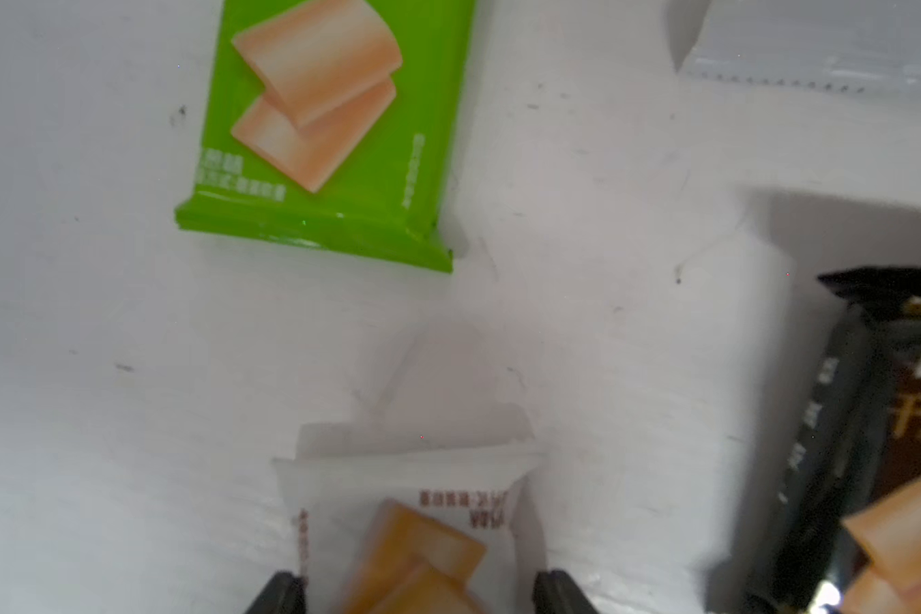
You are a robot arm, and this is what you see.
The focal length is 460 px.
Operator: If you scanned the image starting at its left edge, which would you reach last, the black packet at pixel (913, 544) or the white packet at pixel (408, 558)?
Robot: The black packet.
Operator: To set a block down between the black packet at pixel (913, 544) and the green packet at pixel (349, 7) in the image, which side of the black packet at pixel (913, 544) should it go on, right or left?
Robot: Left.
